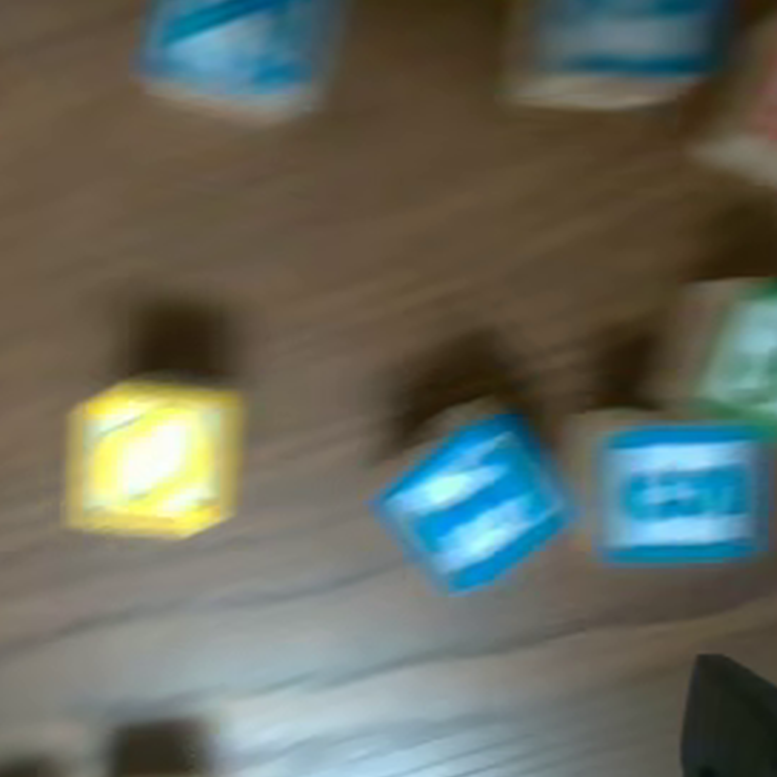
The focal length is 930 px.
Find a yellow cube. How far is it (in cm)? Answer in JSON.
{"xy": [155, 429], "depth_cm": 20.7}
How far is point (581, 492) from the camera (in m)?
0.225
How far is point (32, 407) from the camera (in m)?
0.240
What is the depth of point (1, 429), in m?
0.241
